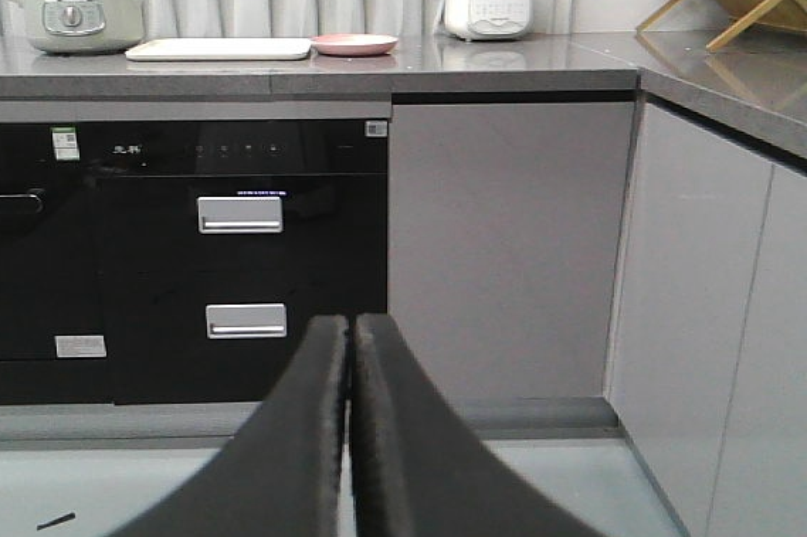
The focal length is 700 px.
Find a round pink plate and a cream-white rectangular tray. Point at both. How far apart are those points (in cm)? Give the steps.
Round pink plate: at (332, 44), depth ≈ 149.7 cm
Cream-white rectangular tray: at (187, 47), depth ≈ 157.3 cm
Difference in the image plane ≈ 32.5 cm
Depth difference = 157.3 − 149.7 = 7.6 cm
Straight-line distance = √(difference in the image plane² + depth difference²) = √(32.5² + 7.6²) = 33.4 cm
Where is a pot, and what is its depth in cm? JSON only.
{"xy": [71, 19], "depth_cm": 145.7}
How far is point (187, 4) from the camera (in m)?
1.889
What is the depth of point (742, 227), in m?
0.997
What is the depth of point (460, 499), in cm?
6.7
